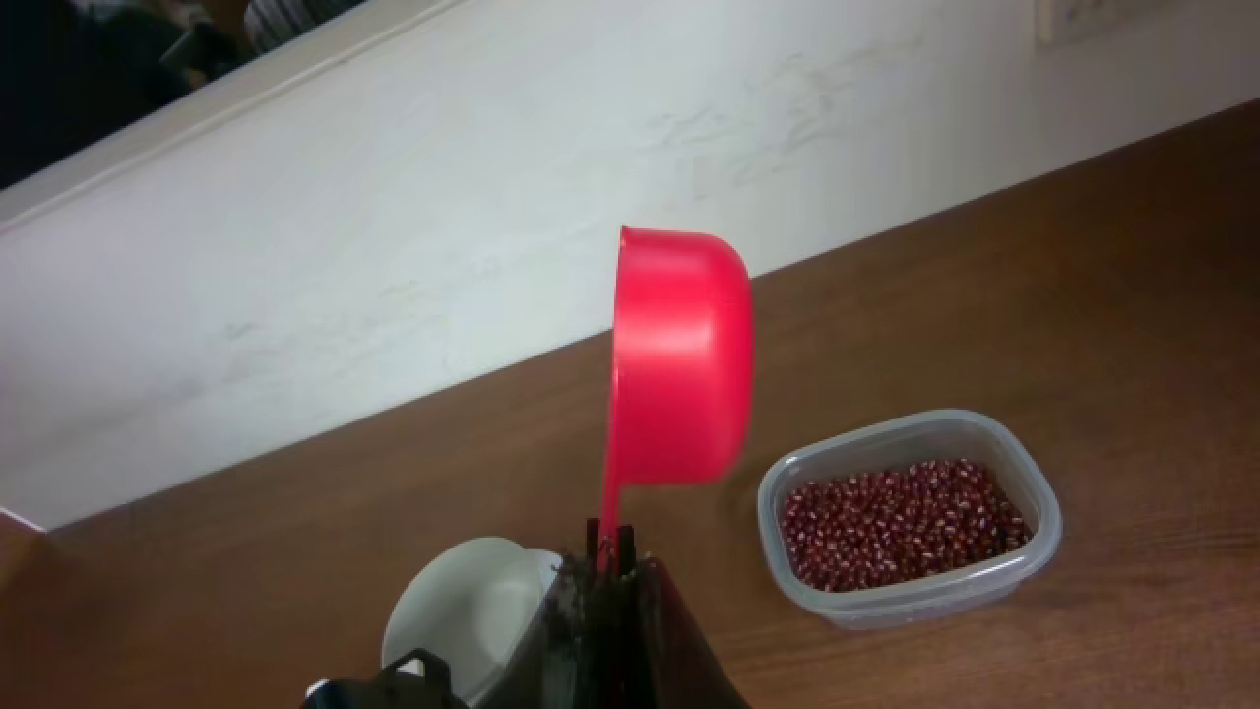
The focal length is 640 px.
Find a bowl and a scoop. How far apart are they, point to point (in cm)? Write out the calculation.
Bowl: pixel (934, 434), depth ≈ 41.5 cm
Scoop: pixel (680, 406), depth ≈ 9.7 cm
Gap in the image plane ≈ 19.8 cm
Depth gap = 41.5 - 9.7 = 31.8 cm
Distance = sqrt(gap in the image plane^2 + depth gap^2) = sqrt(19.8^2 + 31.8^2) = 37.5 cm
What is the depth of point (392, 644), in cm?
43.5
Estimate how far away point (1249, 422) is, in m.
0.406
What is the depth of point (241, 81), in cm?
59.3
